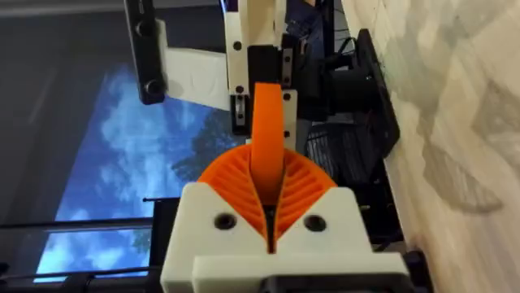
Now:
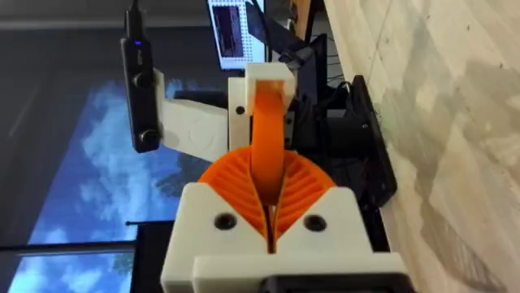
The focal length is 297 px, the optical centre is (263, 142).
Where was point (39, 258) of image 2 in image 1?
[65, 234]
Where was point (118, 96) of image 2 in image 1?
[131, 80]
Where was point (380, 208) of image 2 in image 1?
[384, 159]
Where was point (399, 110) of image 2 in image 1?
[402, 55]
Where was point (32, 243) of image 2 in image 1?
[58, 220]
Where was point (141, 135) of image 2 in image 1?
[146, 86]
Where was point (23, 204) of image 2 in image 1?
[48, 185]
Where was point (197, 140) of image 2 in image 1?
[200, 86]
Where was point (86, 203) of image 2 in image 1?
[106, 185]
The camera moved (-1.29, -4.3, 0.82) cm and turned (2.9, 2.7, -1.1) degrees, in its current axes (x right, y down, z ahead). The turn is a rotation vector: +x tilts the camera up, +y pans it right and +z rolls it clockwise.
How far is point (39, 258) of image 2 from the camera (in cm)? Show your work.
In image 1: (65, 234)
Lens distortion: small
With the camera's turn undone = (65, 234) rotated by (-2.9, -2.7, 1.1) degrees = (38, 250)
Disparity in y = 250 - 258 = -8 px, too small to triangulate
Depth: about 207.0 cm
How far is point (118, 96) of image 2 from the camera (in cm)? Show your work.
In image 1: (131, 80)
Lens distortion: small
With the camera's turn undone = (131, 80) rotated by (-2.9, -2.7, 1.1) degrees = (116, 92)
Disparity in y = 92 - 96 = -4 px, too small to triangulate
Depth: about 252.0 cm
